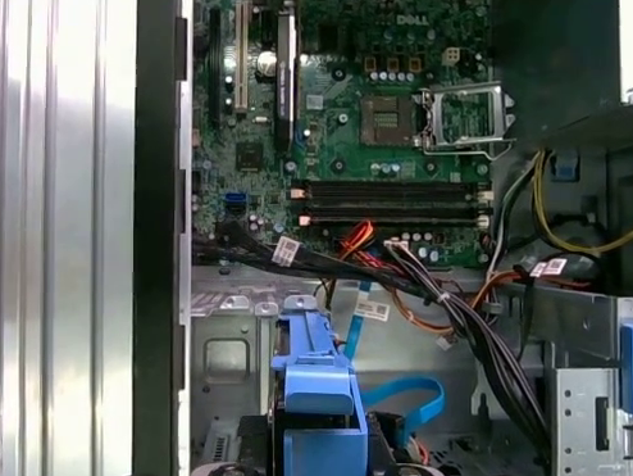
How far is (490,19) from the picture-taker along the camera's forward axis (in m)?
0.43

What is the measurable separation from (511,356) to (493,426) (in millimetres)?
111

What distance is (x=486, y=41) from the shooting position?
0.43 m

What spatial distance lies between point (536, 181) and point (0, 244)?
43.0cm

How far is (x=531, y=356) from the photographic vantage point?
0.36 metres

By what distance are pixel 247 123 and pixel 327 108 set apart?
0.07 metres

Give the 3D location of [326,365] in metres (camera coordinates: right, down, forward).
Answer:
(0.002, 0.035, 0.140)

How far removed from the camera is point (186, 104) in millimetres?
247

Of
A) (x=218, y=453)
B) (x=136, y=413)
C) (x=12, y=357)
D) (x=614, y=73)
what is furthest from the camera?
(x=12, y=357)

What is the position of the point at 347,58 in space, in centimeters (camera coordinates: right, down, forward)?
(2.5, -14.4, 41.1)

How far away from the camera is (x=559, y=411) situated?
275mm

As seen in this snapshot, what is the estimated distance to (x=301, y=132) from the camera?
406 mm

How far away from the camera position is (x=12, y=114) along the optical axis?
1.297 ft

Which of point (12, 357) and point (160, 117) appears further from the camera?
point (12, 357)

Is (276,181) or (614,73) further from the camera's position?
(276,181)

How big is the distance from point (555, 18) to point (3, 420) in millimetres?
506

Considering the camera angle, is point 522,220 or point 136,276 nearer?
point 136,276

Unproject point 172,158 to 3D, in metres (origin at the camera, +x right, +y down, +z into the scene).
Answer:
(-0.069, -0.038, 0.240)

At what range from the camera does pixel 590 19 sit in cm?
31.6

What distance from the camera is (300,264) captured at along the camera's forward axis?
33.3 centimetres

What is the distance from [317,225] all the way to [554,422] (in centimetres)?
20.2

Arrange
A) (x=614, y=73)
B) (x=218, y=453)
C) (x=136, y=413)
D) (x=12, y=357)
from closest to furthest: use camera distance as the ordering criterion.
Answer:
(x=136, y=413), (x=614, y=73), (x=218, y=453), (x=12, y=357)

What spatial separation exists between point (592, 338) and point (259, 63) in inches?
11.64
